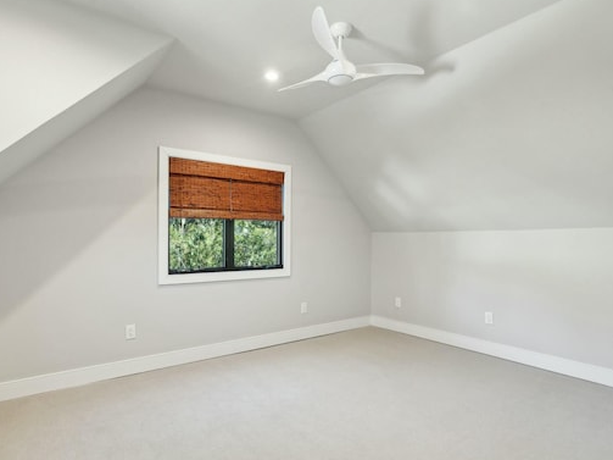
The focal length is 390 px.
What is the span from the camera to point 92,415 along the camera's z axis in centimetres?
255

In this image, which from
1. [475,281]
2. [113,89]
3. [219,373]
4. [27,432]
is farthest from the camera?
[475,281]

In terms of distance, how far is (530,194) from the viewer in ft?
11.5

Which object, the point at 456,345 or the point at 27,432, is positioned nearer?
the point at 27,432

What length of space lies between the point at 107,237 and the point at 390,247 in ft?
10.9

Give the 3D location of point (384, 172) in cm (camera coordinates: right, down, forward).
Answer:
(87, -64, 443)

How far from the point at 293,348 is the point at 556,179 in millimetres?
2904

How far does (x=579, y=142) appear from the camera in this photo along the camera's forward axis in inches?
115

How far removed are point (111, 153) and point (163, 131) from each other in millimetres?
526

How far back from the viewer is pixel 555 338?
11.7ft

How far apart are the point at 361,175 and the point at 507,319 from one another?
219 centimetres

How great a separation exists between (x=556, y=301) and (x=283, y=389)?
2.57 m

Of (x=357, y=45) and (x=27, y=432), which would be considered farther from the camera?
(x=357, y=45)

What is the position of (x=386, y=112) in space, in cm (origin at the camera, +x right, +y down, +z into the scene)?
(76, -111, 378)

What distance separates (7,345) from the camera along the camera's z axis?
2.82 metres

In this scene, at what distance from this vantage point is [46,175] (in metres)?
3.04

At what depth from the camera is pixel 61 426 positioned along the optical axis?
7.86ft

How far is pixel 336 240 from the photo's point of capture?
4955mm

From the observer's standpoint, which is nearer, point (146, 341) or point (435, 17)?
point (435, 17)

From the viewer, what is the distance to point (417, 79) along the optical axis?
330 centimetres

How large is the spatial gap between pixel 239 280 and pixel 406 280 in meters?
2.11

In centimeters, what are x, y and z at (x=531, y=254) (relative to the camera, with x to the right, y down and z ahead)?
(215, 24, 378)

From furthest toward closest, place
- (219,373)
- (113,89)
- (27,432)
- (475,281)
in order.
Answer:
(475,281) → (219,373) → (113,89) → (27,432)
